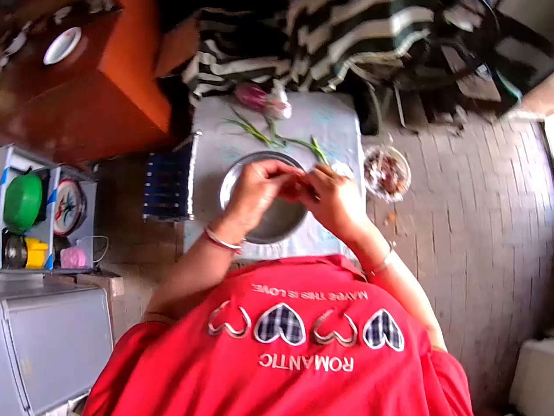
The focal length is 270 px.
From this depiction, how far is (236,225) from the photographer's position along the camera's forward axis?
38.0 centimetres

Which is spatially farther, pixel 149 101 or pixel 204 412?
pixel 149 101

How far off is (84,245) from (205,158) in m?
1.09

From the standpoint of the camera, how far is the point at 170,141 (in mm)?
1142

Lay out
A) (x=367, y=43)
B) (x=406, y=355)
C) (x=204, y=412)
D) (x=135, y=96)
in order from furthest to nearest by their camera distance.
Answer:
(x=135, y=96)
(x=367, y=43)
(x=406, y=355)
(x=204, y=412)

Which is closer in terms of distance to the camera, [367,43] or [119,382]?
[119,382]

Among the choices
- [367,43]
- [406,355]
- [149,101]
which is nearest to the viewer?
[406,355]

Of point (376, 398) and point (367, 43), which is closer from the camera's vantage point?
point (376, 398)

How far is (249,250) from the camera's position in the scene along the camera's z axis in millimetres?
974

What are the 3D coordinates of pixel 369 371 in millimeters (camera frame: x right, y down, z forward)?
(86, 147, 203)

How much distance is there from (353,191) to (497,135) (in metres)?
1.84

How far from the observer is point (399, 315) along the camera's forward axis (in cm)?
25.4

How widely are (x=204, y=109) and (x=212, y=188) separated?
37.2cm

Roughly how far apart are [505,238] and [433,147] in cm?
79.8

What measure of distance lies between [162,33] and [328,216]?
125.9cm

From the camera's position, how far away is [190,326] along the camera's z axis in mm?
244

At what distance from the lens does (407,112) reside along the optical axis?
1.38 meters

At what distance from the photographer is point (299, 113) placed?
106.0 centimetres

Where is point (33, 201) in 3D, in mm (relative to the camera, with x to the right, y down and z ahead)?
(-1234, -52, 952)

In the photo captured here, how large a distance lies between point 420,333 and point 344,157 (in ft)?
2.72

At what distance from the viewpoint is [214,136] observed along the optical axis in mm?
1039

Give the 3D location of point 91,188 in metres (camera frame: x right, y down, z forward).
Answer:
(-1.156, -0.133, 1.392)

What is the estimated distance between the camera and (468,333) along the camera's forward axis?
49.28 inches
